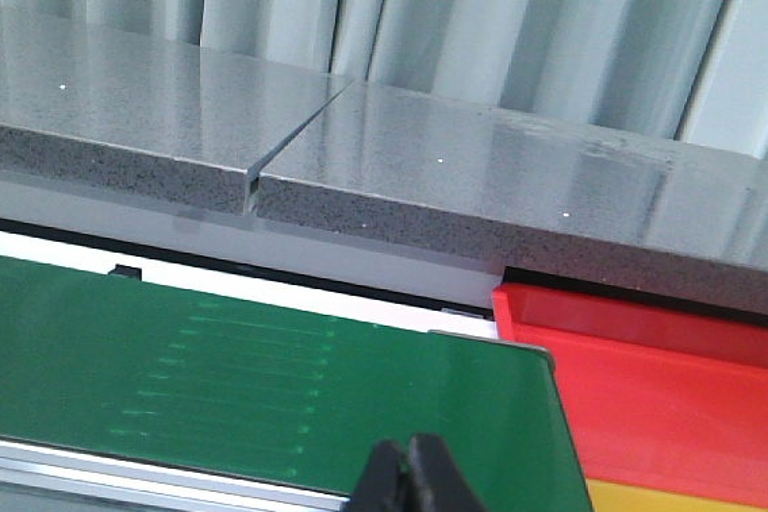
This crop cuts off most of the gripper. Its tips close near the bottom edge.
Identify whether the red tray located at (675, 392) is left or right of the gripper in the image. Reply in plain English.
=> Relative to my fingers, the red tray located at (675, 392) is on my right.
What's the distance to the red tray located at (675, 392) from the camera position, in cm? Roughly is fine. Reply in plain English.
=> The red tray located at (675, 392) is at a depth of 51 cm.
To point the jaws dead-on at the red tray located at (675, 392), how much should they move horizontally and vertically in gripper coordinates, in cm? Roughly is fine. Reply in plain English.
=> Aligning the claw with the red tray located at (675, 392) in the end effector's frame takes 21 cm to the right and 17 cm down.
